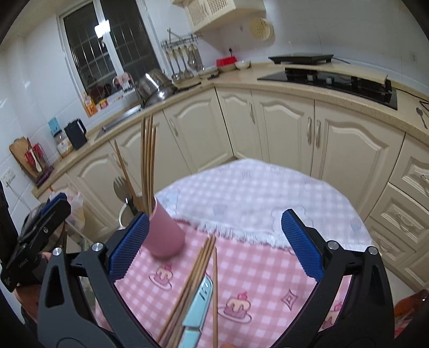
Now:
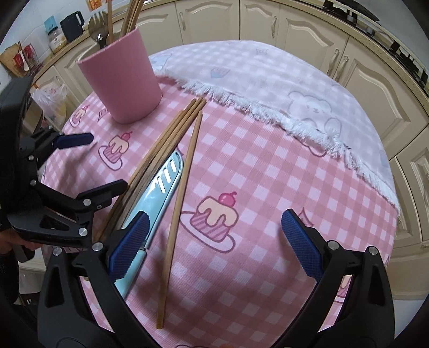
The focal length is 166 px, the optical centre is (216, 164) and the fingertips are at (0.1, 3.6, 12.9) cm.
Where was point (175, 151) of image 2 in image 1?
[205, 276]
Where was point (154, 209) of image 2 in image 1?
[201, 309]
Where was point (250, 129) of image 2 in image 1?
[248, 252]
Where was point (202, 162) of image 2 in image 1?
[223, 279]
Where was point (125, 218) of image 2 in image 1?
[184, 317]
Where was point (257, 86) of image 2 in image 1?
[248, 215]
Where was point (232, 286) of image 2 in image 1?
[255, 339]
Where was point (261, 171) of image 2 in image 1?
[259, 277]
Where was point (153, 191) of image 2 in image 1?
[198, 300]
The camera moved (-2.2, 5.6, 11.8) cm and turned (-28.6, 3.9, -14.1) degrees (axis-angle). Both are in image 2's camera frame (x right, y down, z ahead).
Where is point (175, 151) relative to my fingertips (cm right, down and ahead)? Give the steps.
Same point in image 1: (205, 276)
Lens distortion: too large to triangulate
Depth ≈ 16.2 cm
Right of the camera = (x − centre x) × depth / focal length = (175 − 216) × 16.2 / 166 = -4.0 cm
Down from the camera = (y − centre y) × depth / focal length = (151 − 164) × 16.2 / 166 = -1.3 cm
Offset = (right, down, depth) − fingertips = (-4.0, -1.3, 16.2) − (0.1, 3.6, 12.9) = (-4.1, -4.9, 3.3) cm
Would closing now pinch that exact spot? no
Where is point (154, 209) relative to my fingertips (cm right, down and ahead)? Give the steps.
Same point in image 1: (201, 309)
Lens distortion: too large to triangulate
Depth ≈ 13.8 cm
Right of the camera ≈ -5.6 cm
Down from the camera ≈ 4.1 cm
Offset = (right, down, depth) − fingertips = (-5.6, 4.1, 13.8) − (0.1, 3.6, 12.9) = (-5.7, 0.5, 0.9) cm
Would closing now pinch that exact spot? no
